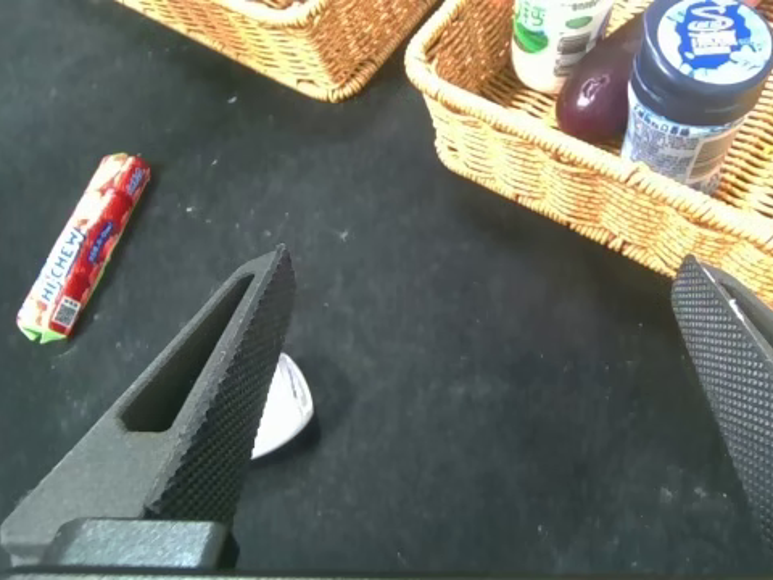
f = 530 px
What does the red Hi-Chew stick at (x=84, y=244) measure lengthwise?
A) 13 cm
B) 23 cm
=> A) 13 cm
